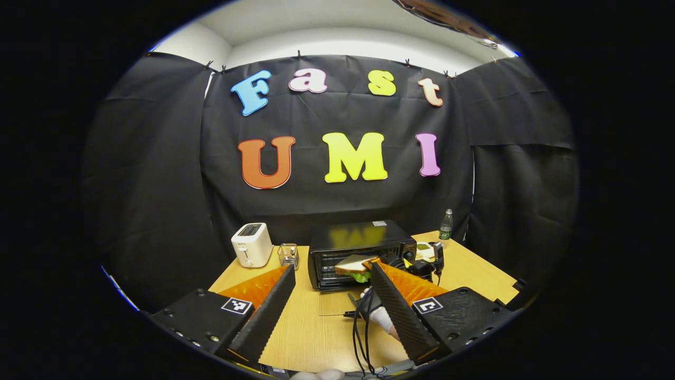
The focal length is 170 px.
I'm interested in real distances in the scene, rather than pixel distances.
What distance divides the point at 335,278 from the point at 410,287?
452mm

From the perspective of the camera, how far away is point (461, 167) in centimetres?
80.3

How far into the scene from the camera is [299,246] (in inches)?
29.67

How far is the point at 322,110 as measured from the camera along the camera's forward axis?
754 mm

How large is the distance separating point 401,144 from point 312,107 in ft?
1.685

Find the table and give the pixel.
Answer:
(311, 338)

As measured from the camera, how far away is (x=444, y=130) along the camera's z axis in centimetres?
78.6

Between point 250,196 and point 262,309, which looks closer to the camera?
point 262,309

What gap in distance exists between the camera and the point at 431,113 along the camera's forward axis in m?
0.783

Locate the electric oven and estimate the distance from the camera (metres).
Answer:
[361,249], 0.423 metres

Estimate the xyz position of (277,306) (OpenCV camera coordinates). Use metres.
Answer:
(-0.040, 0.087, 0.087)

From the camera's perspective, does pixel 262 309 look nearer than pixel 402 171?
Yes

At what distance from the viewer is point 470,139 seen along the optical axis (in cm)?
75.0

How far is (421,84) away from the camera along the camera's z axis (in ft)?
2.406

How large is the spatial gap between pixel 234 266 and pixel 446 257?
883 millimetres

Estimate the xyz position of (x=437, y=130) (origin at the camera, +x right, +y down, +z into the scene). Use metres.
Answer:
(0.595, -0.429, 0.787)

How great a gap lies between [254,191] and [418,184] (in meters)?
0.860

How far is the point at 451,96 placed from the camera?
711 millimetres

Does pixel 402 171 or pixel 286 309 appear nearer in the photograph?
pixel 286 309
